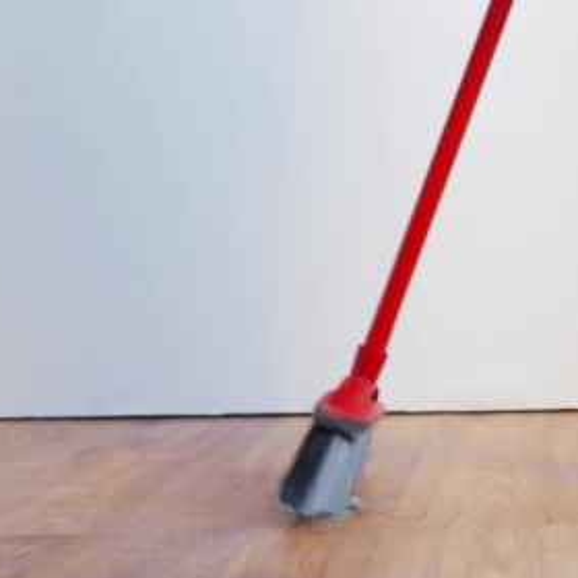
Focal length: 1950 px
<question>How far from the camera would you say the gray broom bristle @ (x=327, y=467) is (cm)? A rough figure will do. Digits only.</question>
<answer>172</answer>
